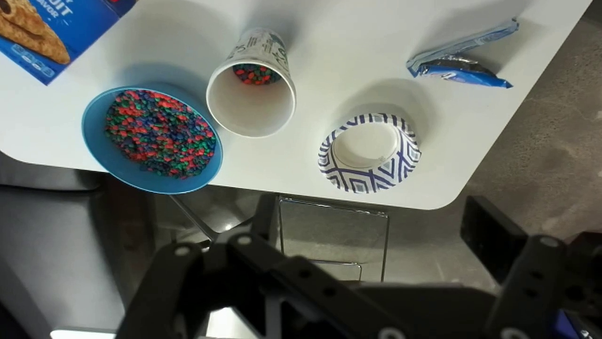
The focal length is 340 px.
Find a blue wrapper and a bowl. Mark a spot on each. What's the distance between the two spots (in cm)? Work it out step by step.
Blue wrapper: pixel (463, 75), depth: about 41.0 cm
Bowl: pixel (120, 168), depth: about 49.0 cm
Offset in the image plane: about 46.3 cm
Depth offset = 49.0 - 41.0 = 8.0 cm
Straight-line distance = sqrt(offset in the image plane^2 + depth offset^2) = sqrt(46.3^2 + 8.0^2) = 47.0 cm
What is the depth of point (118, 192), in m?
1.143
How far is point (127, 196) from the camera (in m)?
1.544
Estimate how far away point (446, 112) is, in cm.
49.8
